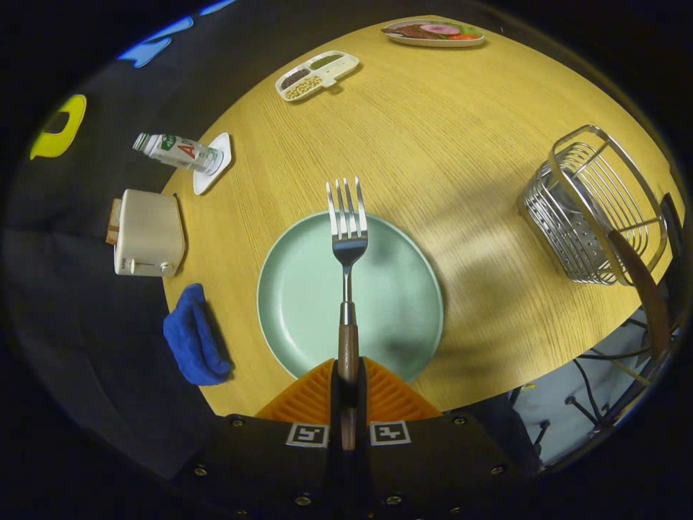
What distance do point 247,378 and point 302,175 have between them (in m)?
0.342

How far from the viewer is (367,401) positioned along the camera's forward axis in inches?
3.41

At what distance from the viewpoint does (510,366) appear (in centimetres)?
15.5

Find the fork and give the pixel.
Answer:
[348,238]

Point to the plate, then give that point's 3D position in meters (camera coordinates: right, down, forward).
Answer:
(301, 302), at (-0.049, 0.053, 0.251)

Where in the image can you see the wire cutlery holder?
(586, 210)

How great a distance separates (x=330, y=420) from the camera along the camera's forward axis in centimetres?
7.2

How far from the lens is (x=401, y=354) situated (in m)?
0.192

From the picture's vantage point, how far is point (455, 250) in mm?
197

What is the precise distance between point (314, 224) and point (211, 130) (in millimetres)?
574

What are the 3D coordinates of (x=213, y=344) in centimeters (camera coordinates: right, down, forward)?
(-19.9, 14.0, 29.0)

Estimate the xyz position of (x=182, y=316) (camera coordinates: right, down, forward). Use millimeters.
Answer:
(-245, 94, 283)

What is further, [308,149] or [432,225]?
[308,149]

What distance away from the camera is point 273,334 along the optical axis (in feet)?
0.808

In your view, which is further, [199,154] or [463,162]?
[199,154]

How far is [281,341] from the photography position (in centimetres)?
24.6

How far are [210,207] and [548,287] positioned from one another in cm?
51.0

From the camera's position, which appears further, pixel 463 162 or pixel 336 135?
pixel 336 135

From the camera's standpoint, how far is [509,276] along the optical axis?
0.562 ft

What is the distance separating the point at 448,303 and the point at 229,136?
553mm
